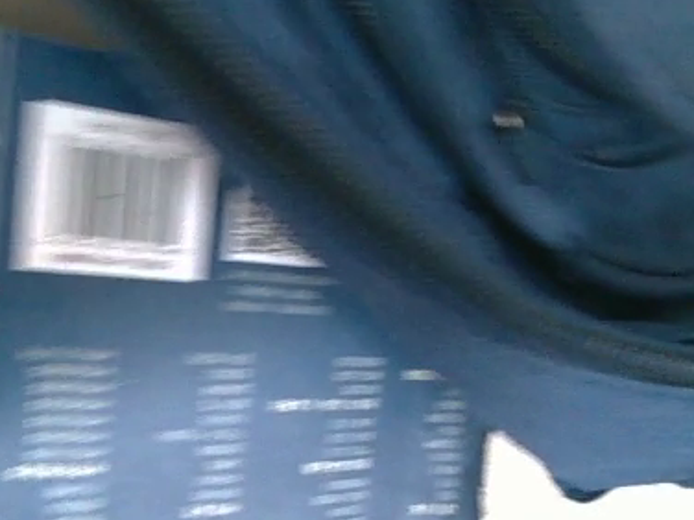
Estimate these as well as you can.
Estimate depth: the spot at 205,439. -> 14.3 centimeters
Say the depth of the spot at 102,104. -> 12.8 centimeters
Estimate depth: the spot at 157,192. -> 13.5 centimeters
